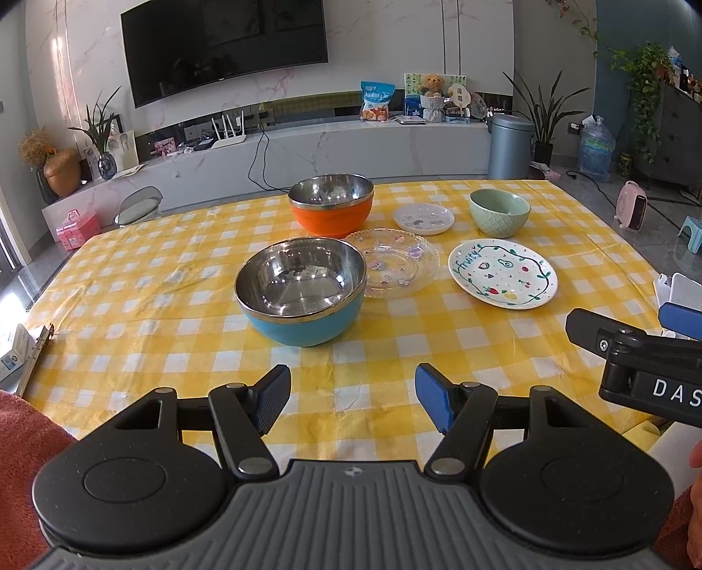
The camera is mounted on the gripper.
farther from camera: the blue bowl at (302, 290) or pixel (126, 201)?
pixel (126, 201)

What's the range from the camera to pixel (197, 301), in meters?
approximately 0.394 meters

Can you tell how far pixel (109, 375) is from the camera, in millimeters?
approximately 299 millimeters

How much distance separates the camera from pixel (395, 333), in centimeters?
approximately 33.2 centimeters

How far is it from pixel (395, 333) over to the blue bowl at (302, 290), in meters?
approximately 0.104 meters

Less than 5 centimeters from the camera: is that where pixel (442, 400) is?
no

